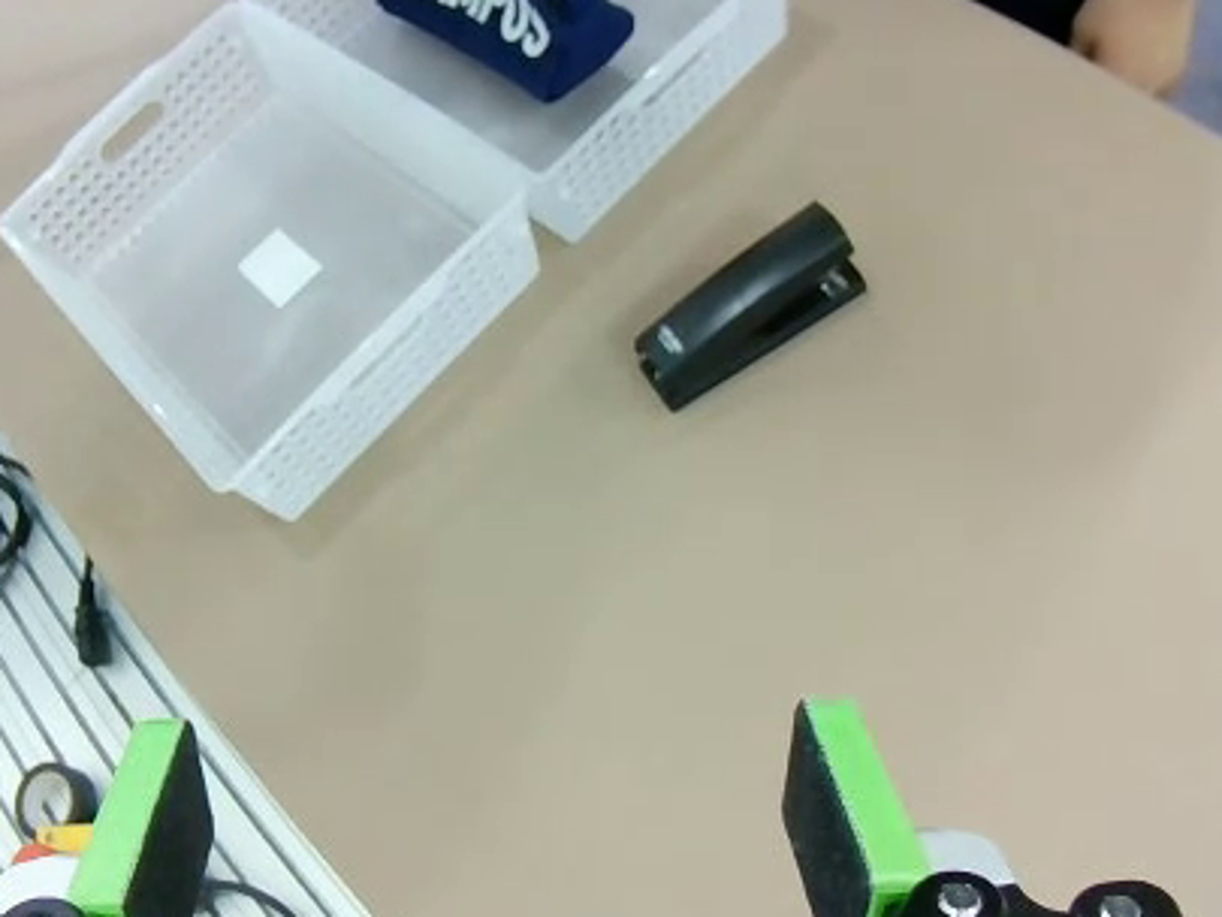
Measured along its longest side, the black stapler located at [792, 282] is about 11.7cm.
